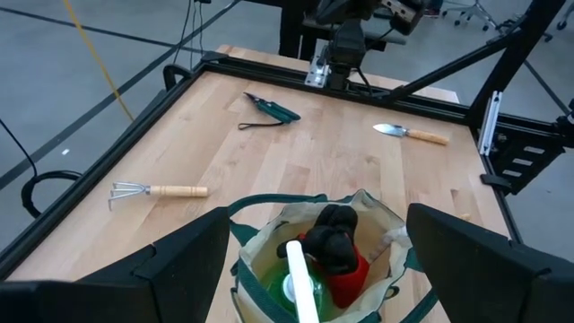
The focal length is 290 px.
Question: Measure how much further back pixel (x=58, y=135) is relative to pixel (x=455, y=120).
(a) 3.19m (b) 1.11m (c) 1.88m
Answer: (b) 1.11m

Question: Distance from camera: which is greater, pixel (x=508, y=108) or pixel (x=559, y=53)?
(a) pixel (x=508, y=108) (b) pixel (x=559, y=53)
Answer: (b) pixel (x=559, y=53)

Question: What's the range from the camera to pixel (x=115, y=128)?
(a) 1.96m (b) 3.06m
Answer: (a) 1.96m

